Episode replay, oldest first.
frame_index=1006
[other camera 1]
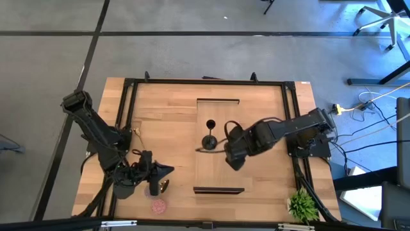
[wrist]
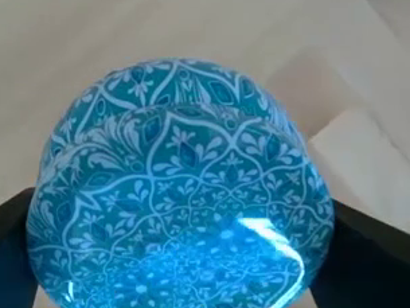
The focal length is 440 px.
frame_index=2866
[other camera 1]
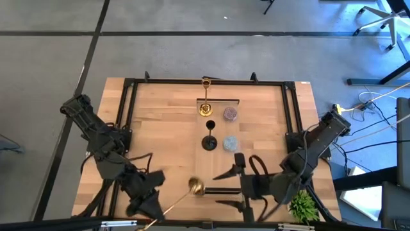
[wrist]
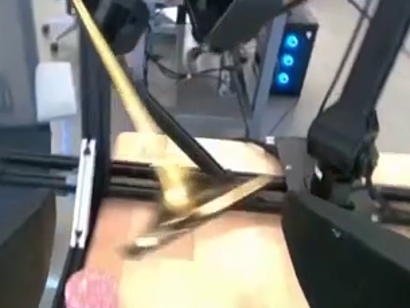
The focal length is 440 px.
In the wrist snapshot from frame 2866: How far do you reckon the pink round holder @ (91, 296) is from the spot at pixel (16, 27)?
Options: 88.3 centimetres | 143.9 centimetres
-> 88.3 centimetres
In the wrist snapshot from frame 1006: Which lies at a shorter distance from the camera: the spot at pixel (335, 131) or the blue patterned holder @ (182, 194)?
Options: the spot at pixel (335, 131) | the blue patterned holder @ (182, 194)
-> the blue patterned holder @ (182, 194)
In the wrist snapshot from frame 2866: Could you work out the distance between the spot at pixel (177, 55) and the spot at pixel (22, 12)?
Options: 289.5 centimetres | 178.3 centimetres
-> 178.3 centimetres
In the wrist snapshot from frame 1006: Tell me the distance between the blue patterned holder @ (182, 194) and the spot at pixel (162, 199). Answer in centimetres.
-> 0.4 centimetres
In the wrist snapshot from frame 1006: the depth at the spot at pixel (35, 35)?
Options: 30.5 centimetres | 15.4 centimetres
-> 15.4 centimetres
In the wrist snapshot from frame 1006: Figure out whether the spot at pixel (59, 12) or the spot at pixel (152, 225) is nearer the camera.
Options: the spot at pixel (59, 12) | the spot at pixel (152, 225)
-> the spot at pixel (152, 225)
